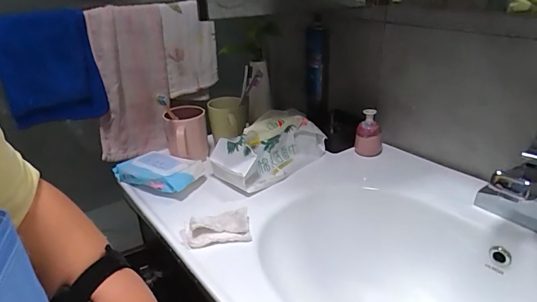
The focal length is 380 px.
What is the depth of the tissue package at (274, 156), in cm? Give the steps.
Opposite edges: (218, 178), (314, 123)
Actual size ≈ 21.5 cm
Apparent size = √((314 − 218)² + (178 − 123)²) = 111 px
Distance = focal length × actual size ÷ apparent size = 380 × 21.5 ÷ 111 = 73.6 cm
